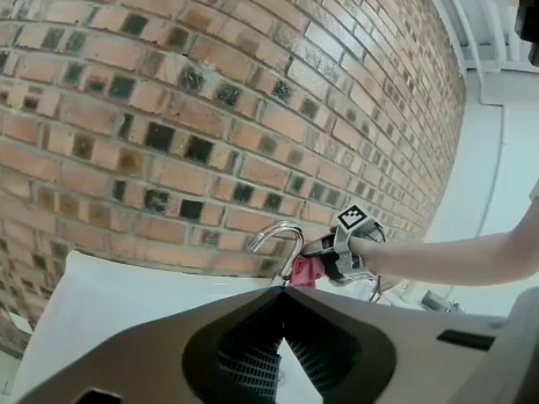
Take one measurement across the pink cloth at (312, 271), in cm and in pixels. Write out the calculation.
Physical span ≈ 7.6 cm
Edge pixels: (292, 270), (324, 273)
Span in the image = √((324 − 292)² + (273 − 270)²) = 32 px
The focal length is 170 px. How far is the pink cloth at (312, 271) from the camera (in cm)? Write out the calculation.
Distance = focal length × physical span ÷ span in the image = 170 × 7.6 ÷ 32 = 40.4 cm
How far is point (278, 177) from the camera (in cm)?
41.2
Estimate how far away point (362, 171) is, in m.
0.546
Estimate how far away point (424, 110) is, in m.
0.646
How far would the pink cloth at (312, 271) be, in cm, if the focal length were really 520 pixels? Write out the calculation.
Distance = focal length × physical span ÷ span in the image = 520 × 7.6 ÷ 32 = 123.5 cm
